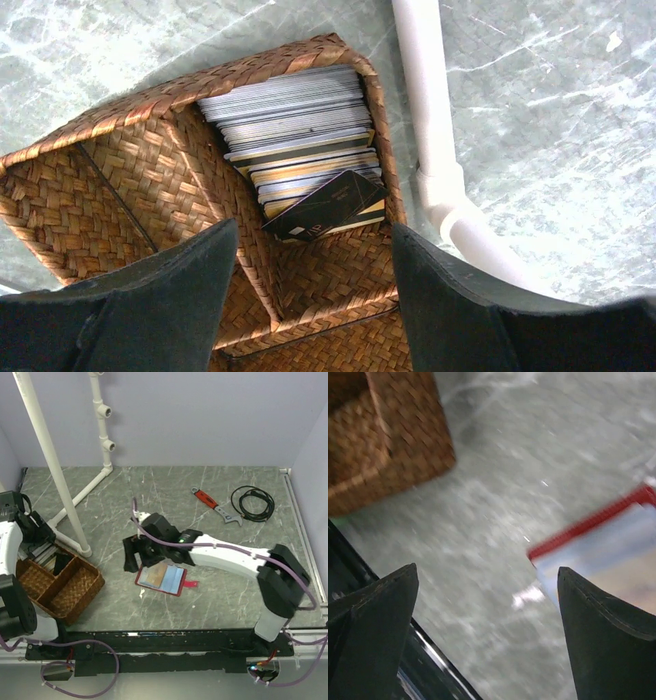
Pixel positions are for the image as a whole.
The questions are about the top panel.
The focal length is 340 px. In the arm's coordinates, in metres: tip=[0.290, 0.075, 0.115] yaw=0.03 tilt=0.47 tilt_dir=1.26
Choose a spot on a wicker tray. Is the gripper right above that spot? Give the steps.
Wicker tray: at (115, 154)
Going straight down, the gripper lands at: (299, 166)
Gap right in the image: about -0.124 m
Gap up in the image: about 0.002 m
Image right, in the arm's axes = (cos(yaw), sin(yaw)) = (cos(0.03), sin(0.03)) = (1.000, 0.030)
Image up, in the arm's axes = (-sin(yaw), cos(yaw)) = (-0.030, 1.000)
Move = gap right * image right + gap up * image up = -0.124 * (1.000, 0.030) + 0.002 * (-0.030, 1.000) = (-0.124, -0.002) m
Goal = tip + move = (0.290, 0.075) + (-0.124, -0.002) = (0.166, 0.073) m
Length of the move = sqrt((-0.124)^2 + (-0.002)^2) = 0.124 m
Lined up (within 0.02 m)? 0.124 >= 0.02, so no
